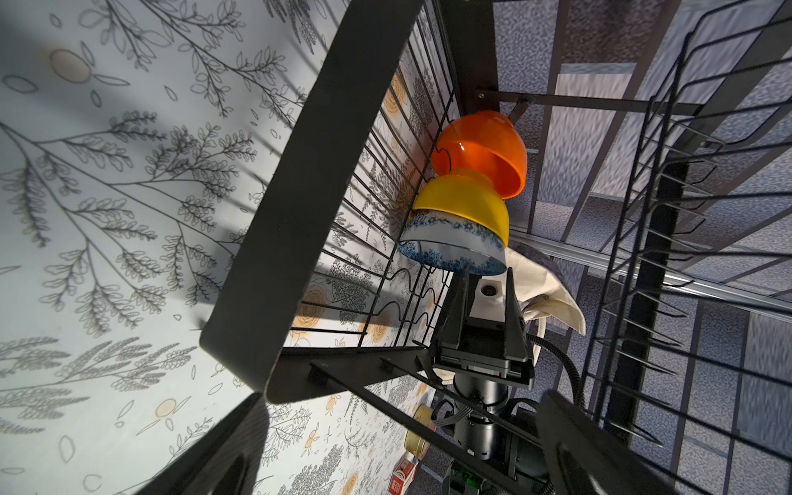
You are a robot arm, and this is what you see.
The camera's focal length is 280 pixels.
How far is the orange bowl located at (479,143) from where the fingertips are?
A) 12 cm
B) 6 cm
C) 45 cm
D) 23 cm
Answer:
D) 23 cm
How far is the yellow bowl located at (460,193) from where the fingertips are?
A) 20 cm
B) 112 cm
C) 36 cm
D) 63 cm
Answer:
A) 20 cm
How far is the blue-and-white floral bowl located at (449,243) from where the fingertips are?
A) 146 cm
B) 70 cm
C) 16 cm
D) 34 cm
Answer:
C) 16 cm
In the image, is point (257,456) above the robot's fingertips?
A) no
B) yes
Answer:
A) no
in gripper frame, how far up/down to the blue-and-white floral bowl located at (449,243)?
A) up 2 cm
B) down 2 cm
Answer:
B) down 2 cm
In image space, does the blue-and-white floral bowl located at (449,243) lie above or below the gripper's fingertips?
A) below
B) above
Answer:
B) above
